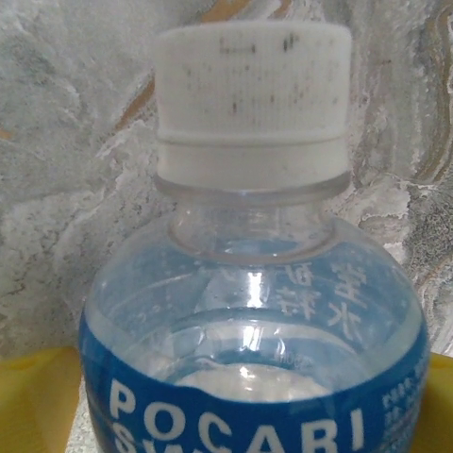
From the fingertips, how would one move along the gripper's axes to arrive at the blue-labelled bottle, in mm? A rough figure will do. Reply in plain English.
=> Your fingertips get to the blue-labelled bottle if you move the hand 4mm right, 30mm up and 19mm back.
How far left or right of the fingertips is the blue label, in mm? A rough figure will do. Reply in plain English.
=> The arm's lateral step to align the jaws with the blue label is 13mm left.
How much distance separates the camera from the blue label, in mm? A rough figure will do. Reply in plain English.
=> In this image, the depth of the blue label is roughly 58mm.
